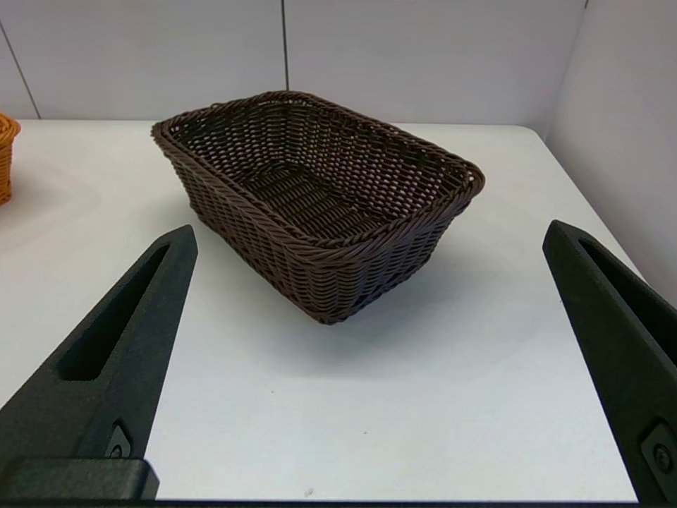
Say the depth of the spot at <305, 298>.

approximately 36.0 centimeters

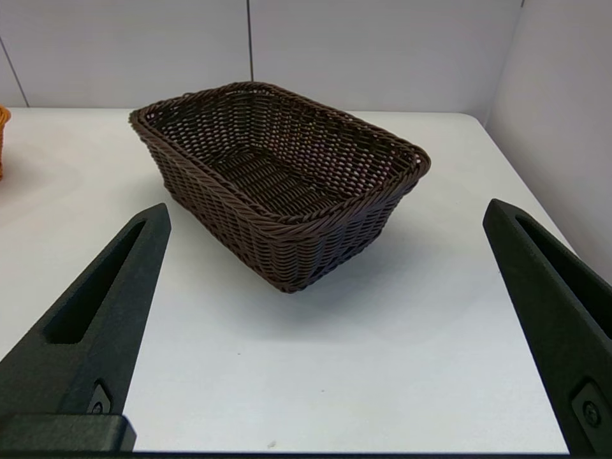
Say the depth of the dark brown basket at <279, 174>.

approximately 52.2 centimeters

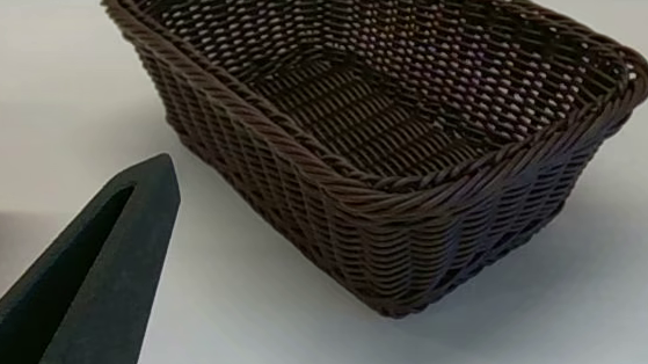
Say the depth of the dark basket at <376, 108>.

approximately 51.7 centimeters

